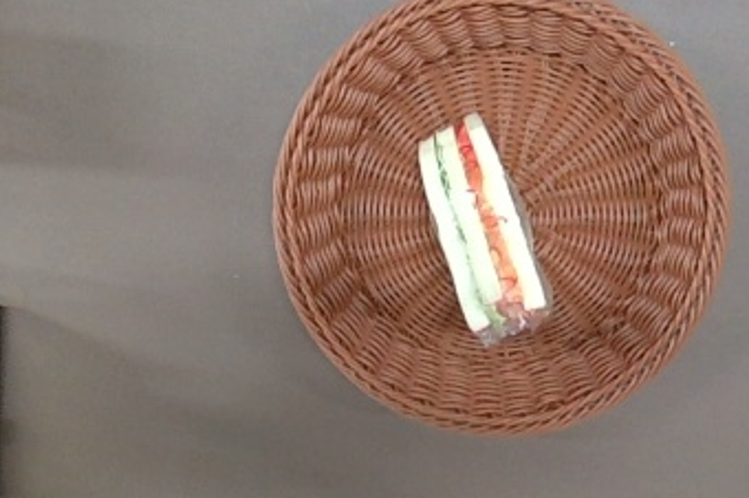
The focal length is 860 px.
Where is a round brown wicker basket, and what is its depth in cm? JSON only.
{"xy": [633, 98], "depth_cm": 56.0}
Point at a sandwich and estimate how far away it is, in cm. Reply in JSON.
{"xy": [483, 230], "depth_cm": 51.2}
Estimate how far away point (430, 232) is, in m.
0.597
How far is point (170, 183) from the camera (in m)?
0.607
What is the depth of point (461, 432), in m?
0.652
